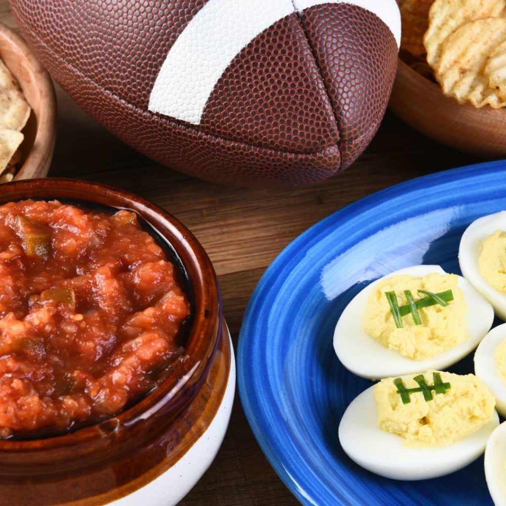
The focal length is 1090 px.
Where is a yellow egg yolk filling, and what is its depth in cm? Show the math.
Pixel: (435, 411)
Opposite edges: (378, 414), (494, 406)
Apparent size = √((494 - 378)² + (414 - 406)²) = 116 px
Actual size ≈ 4.0 cm
Depth = focal length × actual size / apparent size = 1090 × 4.0 / 116 = 37.6 cm
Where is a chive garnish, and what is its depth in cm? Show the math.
Pixel: (415, 305)
Opposite edges: (390, 310), (452, 295)
Apparent size = √((452 - 390)² + (310 - 295)²) = 64 px
Actual size ≈ 2.4 cm
Depth = focal length × actual size / apparent size = 1090 × 2.4 / 64 = 40.9 cm
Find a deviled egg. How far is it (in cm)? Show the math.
Pixel: (411, 322)
Opposite edges: (335, 345), (488, 303)
Apparent size = √((488 - 335)² + (345 - 303)²) = 159 px
Actual size ≈ 5.8 cm
Depth = focal length × actual size / apparent size = 1090 × 5.8 / 159 = 39.8 cm
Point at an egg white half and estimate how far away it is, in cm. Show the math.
Pixel: (399, 454)
Opposite edges: (338, 433), (475, 459)
Apparent size = √((475 - 338)² + (459 - 433)²) = 139 px
Actual size ≈ 4.7 cm
Depth = focal length × actual size / apparent size = 1090 × 4.7 / 139 = 36.9 cm
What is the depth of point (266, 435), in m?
0.375
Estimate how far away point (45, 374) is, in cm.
33.6
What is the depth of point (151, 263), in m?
0.367
